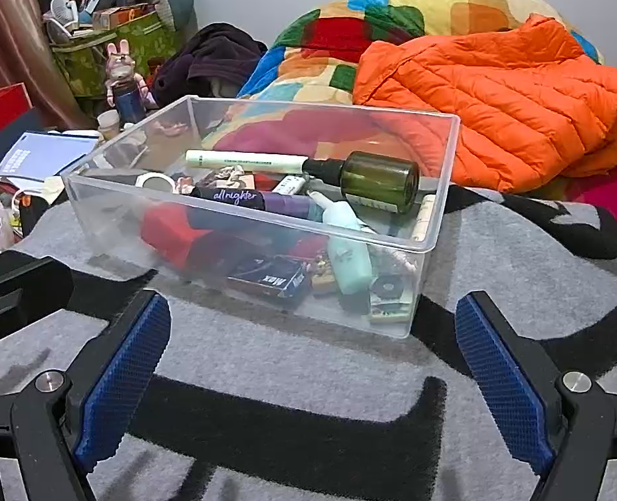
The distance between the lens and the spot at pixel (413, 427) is 18.2 cm.
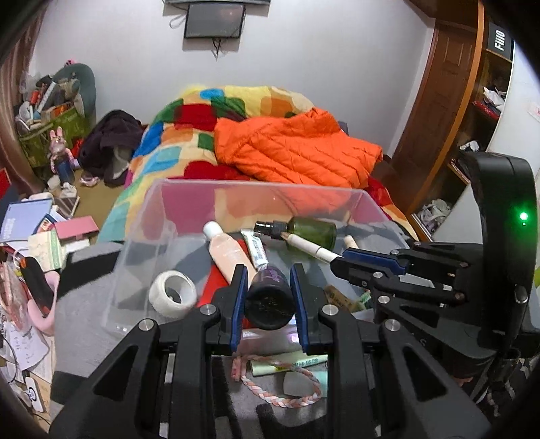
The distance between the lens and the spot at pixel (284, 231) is 23.4 cm.
